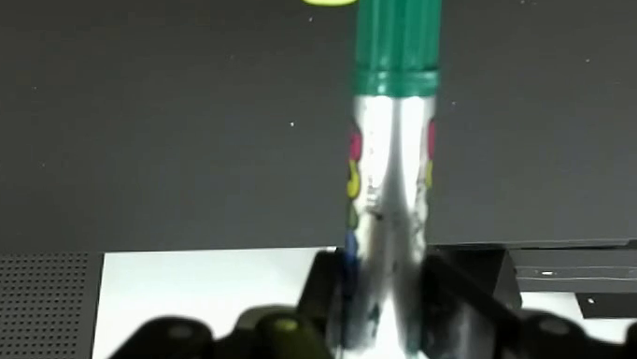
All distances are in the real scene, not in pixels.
Straight-line distance, the spot at x=178, y=2 to the spot at x=271, y=245: 20.6 cm.
As for the spot at x=419, y=111 and the spot at x=75, y=180, the farther away is the spot at x=75, y=180.
From the viewpoint of this photo, the spot at x=178, y=2 is 29.6 cm away.
